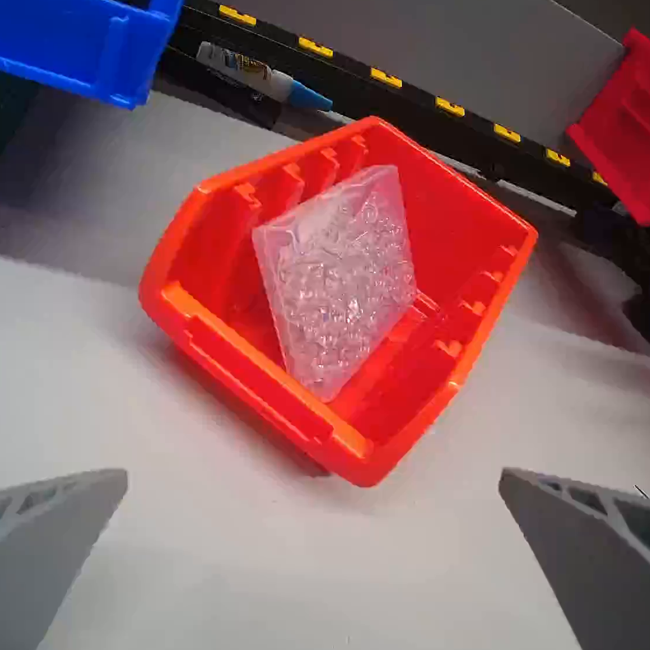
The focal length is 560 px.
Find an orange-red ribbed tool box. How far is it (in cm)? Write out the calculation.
Position in the image: (368, 440)
Endpoints: (201, 183), (467, 374)
Span in pixels = √((467 − 201)² + (374 − 183)²) = 327 px
True span ≈ 10.3 cm
Depth = focal length × true span / span in pixels = 560 × 10.3 / 327 = 17.6 cm
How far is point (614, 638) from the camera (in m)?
0.075
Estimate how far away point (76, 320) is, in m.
0.215
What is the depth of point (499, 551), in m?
0.225
